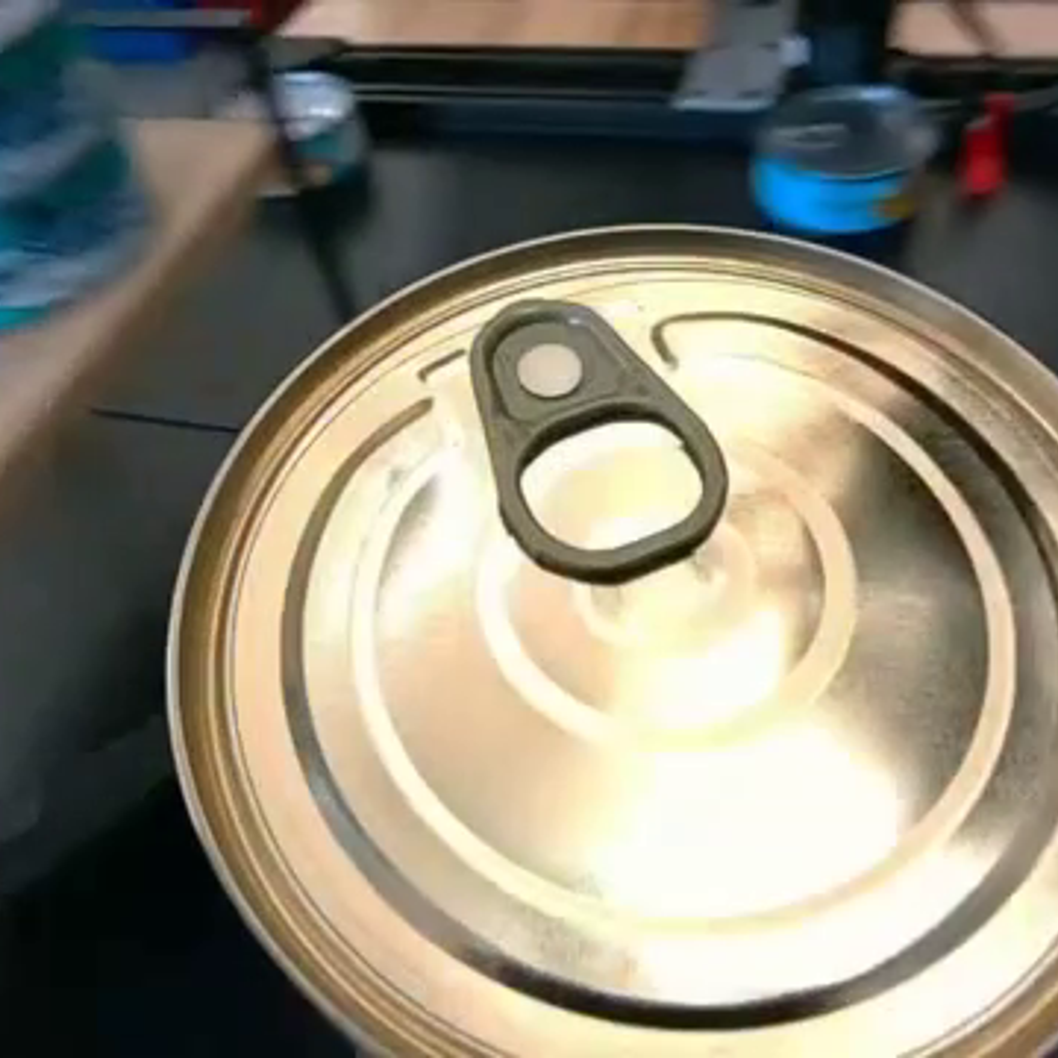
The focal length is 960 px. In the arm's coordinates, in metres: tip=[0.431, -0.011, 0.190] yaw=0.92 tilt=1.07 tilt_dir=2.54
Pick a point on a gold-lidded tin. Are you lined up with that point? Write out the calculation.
Gold-lidded tin: pixel (692, 636)
Going straight down, the gripper lands at: (663, 703)
Gap right in the image ≈ 0.002 m
Gap up in the image ≈ -0.012 m (measured in the arm's xy plane; from this camera angle, the point appears above the landing spot)
Image right, in the arm's axes = (cos(yaw), sin(yaw)) = (cos(0.92), sin(0.92)) = (0.606, 0.796)
Image up, in the arm's axes = (-sin(yaw), cos(yaw)) = (-0.796, 0.606)
Move = gap right * image right + gap up * image up = 0.002 * (0.606, 0.796) + (-0.012) * (-0.796, 0.606) = (0.011, -0.006) m
New position = tip + move = (0.431, -0.011) + (0.011, -0.006) = (0.442, -0.017) m
Distance to move = sqrt(0.011^2 + (-0.006)^2) = 0.013 m
Lined up (within 0.02 m)? 0.013 < 0.02, so yes
